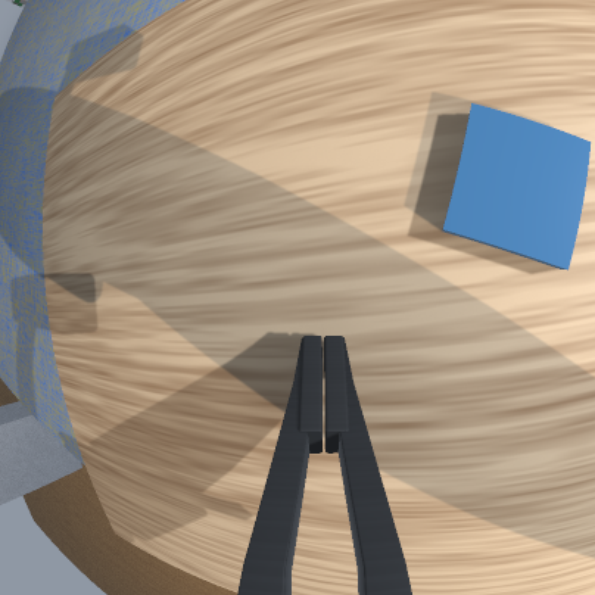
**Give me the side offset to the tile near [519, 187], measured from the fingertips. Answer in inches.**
Estimate: 2.7 in to the right.

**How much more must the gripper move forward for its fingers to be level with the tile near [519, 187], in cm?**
Roughly 1.3 cm ahead of the tips.

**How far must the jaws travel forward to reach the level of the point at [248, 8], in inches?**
The point at [248, 8]: 4.6 in.

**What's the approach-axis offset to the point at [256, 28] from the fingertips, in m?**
0.105 m forward.

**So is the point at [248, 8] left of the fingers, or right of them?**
Left, judging by the image.

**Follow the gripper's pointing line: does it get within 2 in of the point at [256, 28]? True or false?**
False

